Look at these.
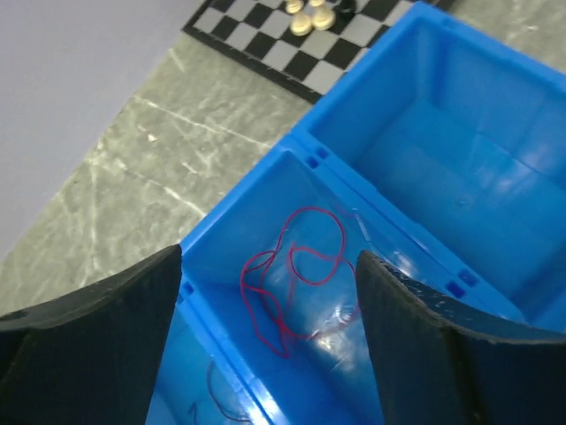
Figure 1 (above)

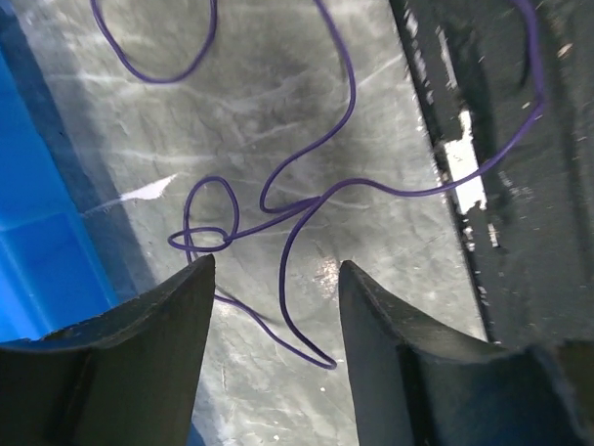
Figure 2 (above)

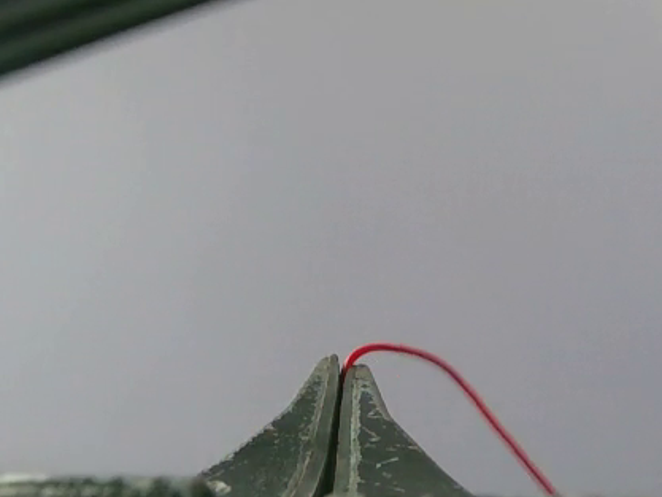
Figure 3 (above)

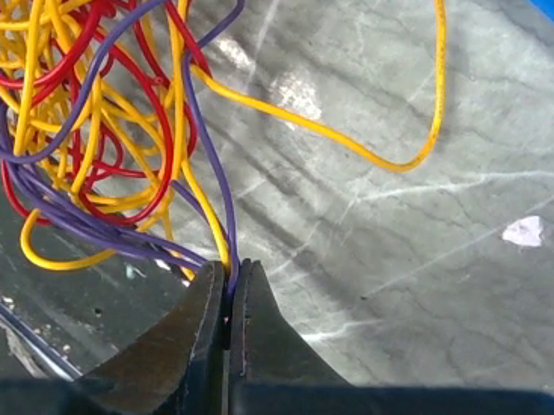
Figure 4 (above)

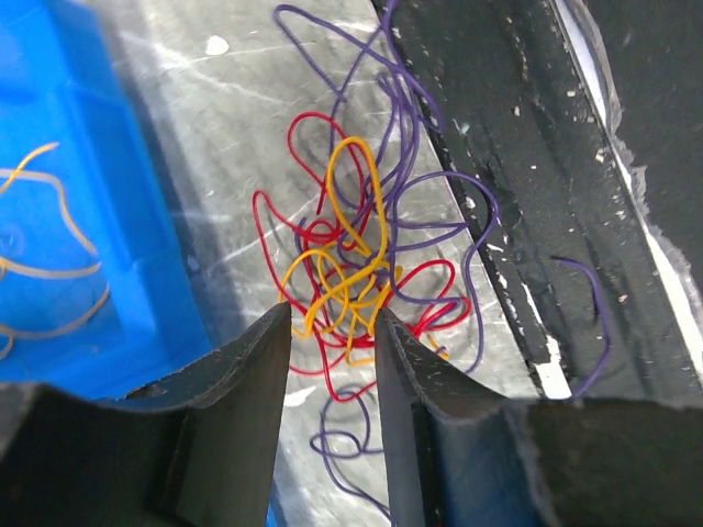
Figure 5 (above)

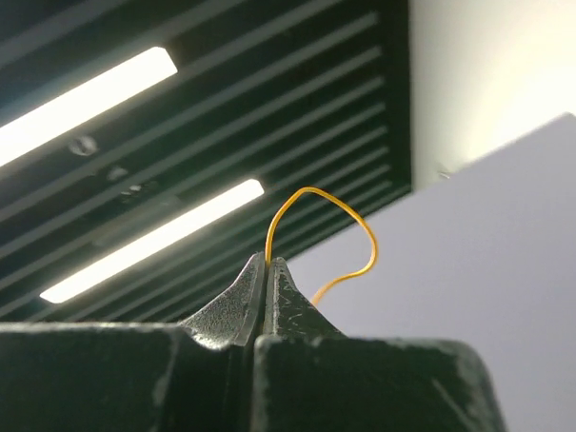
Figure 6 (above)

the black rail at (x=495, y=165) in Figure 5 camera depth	7 inches
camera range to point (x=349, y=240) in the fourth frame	7 inches
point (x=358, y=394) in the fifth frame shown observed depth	9 inches
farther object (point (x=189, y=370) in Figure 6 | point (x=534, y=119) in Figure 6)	point (x=534, y=119) in Figure 6
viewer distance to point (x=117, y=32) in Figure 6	44 inches
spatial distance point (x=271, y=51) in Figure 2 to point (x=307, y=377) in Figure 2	6 inches
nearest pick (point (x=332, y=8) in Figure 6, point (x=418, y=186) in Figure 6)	point (x=332, y=8) in Figure 6
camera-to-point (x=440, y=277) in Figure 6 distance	30 inches
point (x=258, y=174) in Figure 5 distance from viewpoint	8 inches
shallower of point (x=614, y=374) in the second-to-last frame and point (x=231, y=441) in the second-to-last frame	point (x=231, y=441) in the second-to-last frame
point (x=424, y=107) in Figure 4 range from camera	6 inches
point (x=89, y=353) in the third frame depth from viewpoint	27 inches
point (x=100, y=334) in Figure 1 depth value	3 inches
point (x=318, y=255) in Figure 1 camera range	14 inches
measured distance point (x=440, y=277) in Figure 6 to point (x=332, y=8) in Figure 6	42 inches
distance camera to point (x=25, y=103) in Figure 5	9 inches
